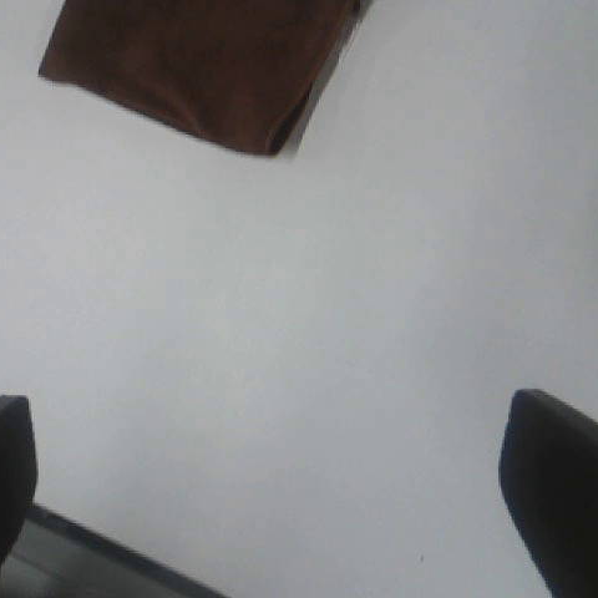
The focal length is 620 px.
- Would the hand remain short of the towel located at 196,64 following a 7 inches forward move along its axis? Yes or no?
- Yes.
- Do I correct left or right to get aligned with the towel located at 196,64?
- Left.
